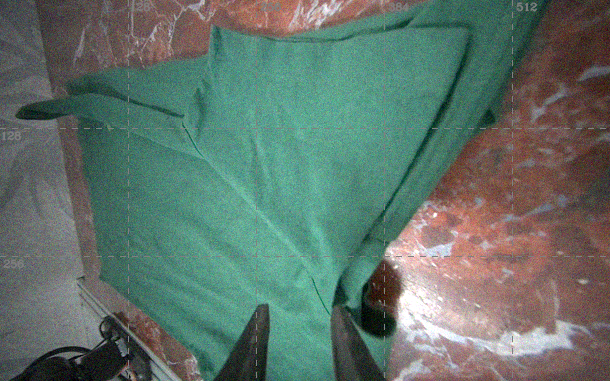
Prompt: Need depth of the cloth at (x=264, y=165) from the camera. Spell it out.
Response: One hundred seventy-two millimetres

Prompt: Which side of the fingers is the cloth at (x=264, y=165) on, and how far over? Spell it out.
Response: Left by twenty-five millimetres

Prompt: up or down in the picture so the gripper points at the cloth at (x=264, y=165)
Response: Up

